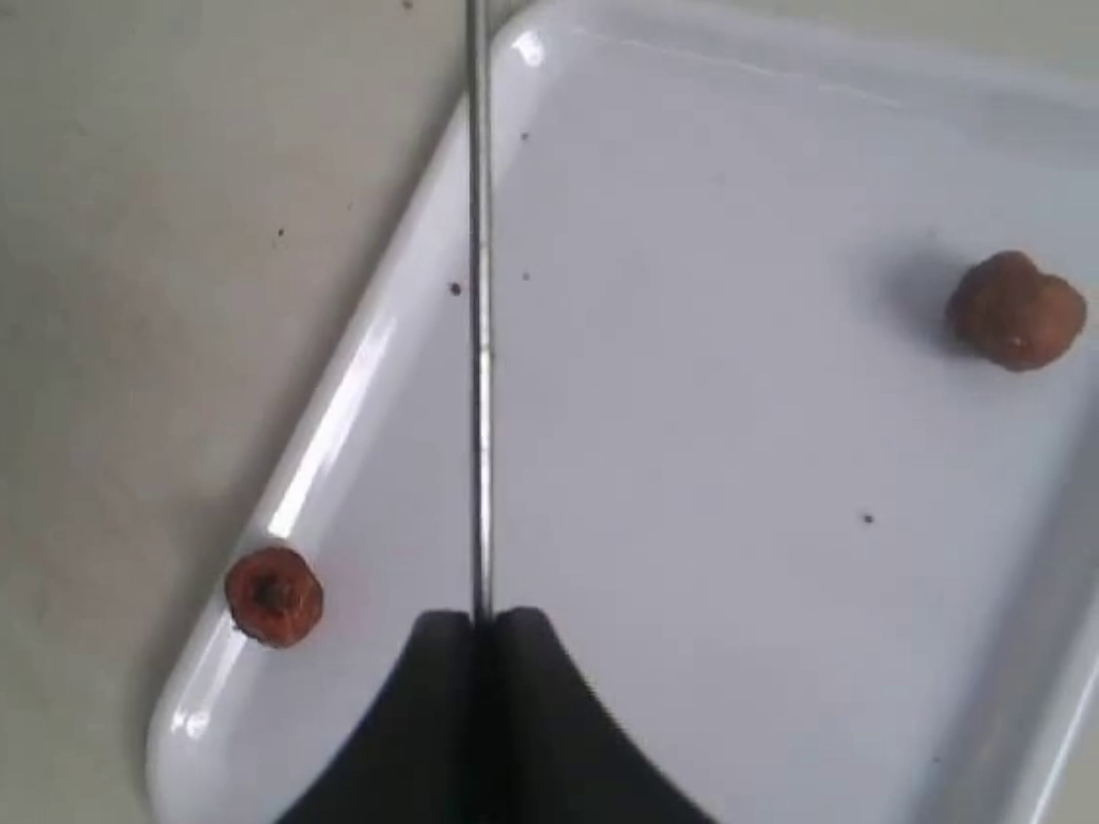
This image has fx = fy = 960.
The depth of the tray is 228 millimetres.
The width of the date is 24 millimetres.
